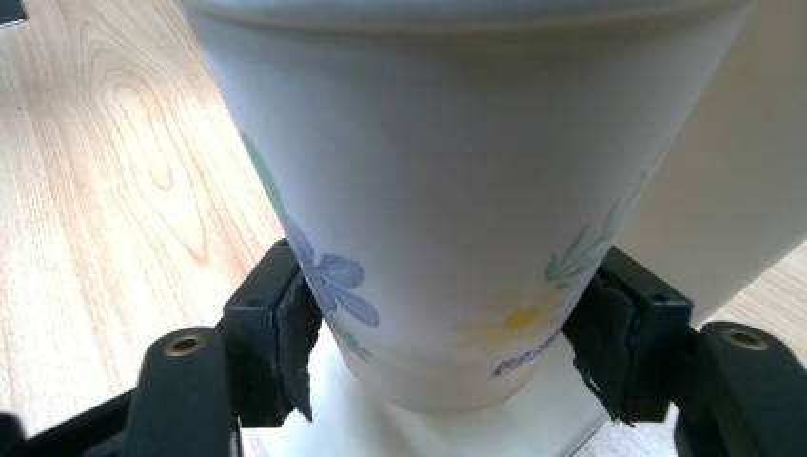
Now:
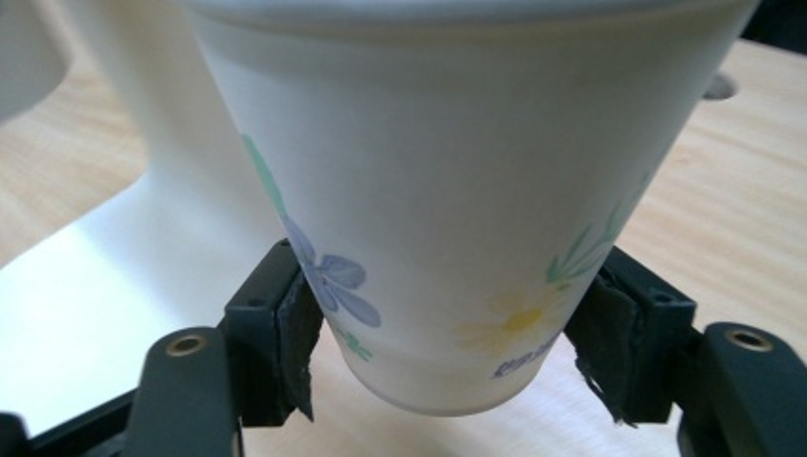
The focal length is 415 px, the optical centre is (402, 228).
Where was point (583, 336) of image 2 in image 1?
on the gripper
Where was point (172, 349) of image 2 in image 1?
on the gripper
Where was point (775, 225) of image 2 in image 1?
out of view
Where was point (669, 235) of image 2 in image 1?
out of view
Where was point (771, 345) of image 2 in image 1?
on the gripper
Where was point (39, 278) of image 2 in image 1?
hidden
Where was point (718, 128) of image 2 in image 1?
out of view
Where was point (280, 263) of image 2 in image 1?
on the gripper
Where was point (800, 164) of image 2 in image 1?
out of view
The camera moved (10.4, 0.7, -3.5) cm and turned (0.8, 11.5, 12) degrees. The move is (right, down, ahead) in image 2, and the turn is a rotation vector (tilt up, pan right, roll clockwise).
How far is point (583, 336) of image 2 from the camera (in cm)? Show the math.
Same point in image 1: it moves with the camera, so can't triangulate
Depth ≈ 8.5 cm
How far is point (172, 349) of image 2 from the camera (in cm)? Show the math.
Same point in image 1: it moves with the camera, so can't triangulate
Depth ≈ 6.3 cm
